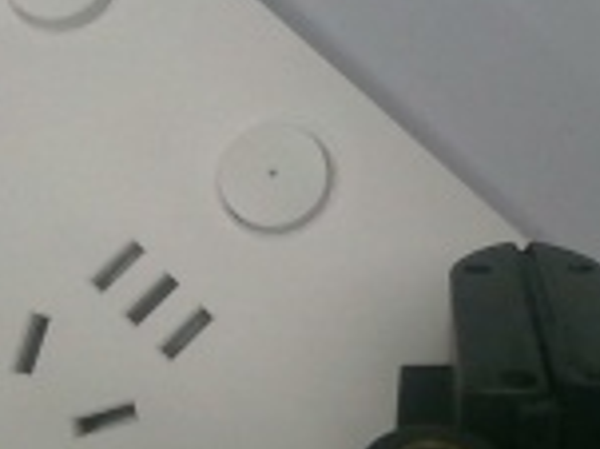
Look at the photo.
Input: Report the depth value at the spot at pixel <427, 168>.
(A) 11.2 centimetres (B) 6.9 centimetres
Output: (A)
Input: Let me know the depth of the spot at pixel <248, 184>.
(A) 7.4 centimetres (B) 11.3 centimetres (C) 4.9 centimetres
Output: (B)
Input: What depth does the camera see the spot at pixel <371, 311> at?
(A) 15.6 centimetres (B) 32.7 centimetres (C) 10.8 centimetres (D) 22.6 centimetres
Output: (C)
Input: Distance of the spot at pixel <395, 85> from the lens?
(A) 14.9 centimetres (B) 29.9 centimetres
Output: (A)
